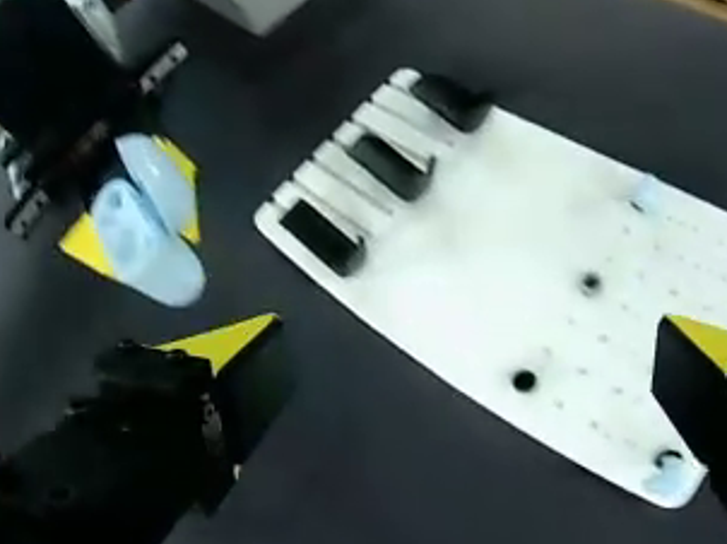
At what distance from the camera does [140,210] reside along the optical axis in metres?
0.173

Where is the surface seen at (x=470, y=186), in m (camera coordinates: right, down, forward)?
(0.063, -0.050, 0.291)

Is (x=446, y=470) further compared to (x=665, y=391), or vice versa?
(x=446, y=470)

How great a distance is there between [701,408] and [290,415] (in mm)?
232

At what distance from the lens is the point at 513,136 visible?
296mm

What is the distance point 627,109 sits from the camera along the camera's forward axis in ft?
0.930

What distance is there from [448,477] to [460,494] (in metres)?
0.010

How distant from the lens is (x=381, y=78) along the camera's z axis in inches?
14.36

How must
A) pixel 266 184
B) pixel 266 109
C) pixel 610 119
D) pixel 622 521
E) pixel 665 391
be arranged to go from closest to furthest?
pixel 665 391, pixel 622 521, pixel 610 119, pixel 266 184, pixel 266 109

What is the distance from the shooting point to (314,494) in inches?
10.07

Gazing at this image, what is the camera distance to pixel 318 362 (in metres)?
0.285

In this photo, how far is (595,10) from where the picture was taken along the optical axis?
1.079 feet

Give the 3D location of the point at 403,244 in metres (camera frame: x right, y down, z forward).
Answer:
(0.023, -0.016, 0.290)

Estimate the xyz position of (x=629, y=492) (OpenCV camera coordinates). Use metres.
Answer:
(0.114, 0.112, 0.203)

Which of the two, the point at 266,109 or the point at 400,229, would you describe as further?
the point at 266,109

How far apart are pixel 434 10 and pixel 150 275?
0.335 meters

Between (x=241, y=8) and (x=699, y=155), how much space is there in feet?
1.308

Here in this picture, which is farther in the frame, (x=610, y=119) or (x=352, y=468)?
(x=610, y=119)

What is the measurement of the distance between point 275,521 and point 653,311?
22.8cm

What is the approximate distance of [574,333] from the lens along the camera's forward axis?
0.778ft

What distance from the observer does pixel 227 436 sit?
90 millimetres

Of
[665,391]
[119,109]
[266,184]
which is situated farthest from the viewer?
[266,184]

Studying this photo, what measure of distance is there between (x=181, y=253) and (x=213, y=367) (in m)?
0.096
